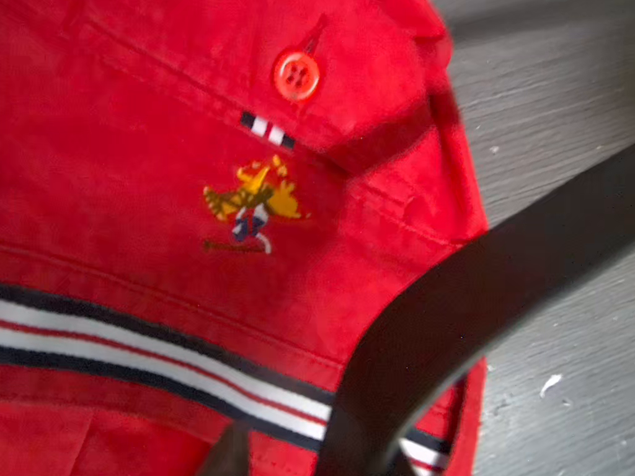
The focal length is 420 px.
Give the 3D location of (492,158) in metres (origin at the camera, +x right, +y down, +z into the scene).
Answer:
(0.100, -0.043, 0.243)

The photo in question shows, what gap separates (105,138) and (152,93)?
0.02 metres

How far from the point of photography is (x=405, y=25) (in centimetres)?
16.9

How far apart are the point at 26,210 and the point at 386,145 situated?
0.391ft

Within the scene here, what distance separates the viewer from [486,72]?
0.803 ft

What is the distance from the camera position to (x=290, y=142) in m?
0.14

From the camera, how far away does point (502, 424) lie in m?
0.24

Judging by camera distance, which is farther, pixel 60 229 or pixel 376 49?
pixel 376 49

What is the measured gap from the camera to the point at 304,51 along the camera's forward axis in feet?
0.45

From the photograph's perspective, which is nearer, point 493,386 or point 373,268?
point 373,268

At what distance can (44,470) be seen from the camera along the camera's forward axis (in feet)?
0.57

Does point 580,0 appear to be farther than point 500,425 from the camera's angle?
Yes

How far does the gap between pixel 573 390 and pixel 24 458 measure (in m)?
0.28

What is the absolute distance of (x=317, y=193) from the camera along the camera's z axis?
0.15 metres

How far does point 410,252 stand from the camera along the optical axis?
0.17m

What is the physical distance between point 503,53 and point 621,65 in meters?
0.08

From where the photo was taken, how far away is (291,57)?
137mm

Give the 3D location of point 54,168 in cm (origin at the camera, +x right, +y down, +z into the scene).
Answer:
(-7.9, -2.0, 12.0)

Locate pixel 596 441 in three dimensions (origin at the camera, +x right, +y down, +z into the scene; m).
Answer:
(0.155, 0.106, 0.247)

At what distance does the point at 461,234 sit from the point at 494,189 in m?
0.08

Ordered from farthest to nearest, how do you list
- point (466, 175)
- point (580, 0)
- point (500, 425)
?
point (580, 0) > point (500, 425) > point (466, 175)

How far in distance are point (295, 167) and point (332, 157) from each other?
1.4 cm

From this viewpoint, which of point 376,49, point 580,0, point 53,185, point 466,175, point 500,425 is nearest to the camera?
point 53,185
